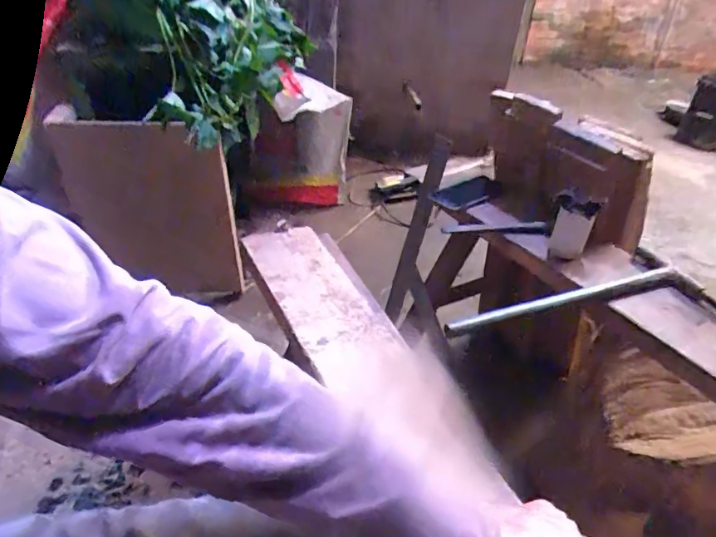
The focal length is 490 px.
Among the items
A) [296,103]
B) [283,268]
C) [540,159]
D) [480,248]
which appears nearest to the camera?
[283,268]

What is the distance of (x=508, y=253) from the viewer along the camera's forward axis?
0.859m

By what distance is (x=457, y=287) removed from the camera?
112.5 cm

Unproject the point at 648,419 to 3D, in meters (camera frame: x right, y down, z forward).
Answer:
(0.467, 0.242, 0.791)

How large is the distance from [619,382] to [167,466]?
2.305 ft

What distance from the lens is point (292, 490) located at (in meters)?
0.324

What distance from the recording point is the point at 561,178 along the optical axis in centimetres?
93.0

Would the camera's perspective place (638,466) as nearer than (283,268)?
No

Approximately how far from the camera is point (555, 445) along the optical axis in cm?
82.6

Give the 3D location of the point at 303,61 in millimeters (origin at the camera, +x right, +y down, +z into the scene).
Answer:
(-153, -581, 1386)

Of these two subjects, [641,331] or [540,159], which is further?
[540,159]

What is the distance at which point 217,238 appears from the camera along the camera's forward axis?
113.0 centimetres

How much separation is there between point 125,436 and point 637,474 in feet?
2.487

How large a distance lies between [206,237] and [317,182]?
0.703 metres

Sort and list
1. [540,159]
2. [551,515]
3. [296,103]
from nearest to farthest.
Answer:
[551,515] → [540,159] → [296,103]

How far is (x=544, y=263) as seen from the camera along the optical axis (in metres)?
0.821

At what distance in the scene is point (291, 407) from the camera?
337 millimetres

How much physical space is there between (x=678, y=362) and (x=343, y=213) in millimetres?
1272

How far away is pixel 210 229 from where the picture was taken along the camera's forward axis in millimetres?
1125

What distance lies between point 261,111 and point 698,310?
0.965 m

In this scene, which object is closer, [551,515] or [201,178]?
[551,515]

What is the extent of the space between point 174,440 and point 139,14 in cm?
101.3

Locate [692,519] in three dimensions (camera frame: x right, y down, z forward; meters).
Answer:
(0.494, 0.371, 0.726)
